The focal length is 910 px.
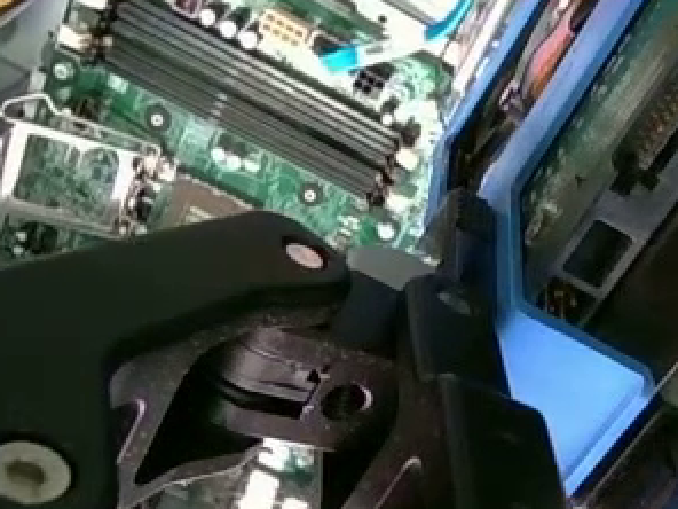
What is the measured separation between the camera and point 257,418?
112 mm

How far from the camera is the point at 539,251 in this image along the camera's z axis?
0.462 feet

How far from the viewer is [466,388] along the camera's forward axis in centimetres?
9.5

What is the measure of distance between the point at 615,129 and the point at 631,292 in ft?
0.08

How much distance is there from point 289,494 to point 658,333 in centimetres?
40.4

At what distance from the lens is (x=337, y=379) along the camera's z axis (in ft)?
0.37

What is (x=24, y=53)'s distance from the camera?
0.44 metres

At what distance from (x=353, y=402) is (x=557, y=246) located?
4.3 cm

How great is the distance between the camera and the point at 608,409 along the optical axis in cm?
12.5

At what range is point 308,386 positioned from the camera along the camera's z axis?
0.11 metres

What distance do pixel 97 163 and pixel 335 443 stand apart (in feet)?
1.16

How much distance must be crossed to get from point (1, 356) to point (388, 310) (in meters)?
0.05

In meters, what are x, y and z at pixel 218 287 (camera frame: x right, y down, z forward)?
(-0.012, 0.004, 0.100)

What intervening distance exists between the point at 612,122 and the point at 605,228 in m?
0.02

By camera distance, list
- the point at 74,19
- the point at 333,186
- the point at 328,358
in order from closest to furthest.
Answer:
the point at 328,358 → the point at 74,19 → the point at 333,186

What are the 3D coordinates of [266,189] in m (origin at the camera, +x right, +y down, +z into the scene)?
(-0.032, -0.029, 0.437)

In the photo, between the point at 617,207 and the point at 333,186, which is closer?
the point at 617,207

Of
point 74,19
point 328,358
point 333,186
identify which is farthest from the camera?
point 333,186

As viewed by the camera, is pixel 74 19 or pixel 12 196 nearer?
pixel 74 19

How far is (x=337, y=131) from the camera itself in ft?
1.36

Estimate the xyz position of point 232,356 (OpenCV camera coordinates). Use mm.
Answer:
(-12, 12, 107)

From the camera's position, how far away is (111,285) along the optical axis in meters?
0.09
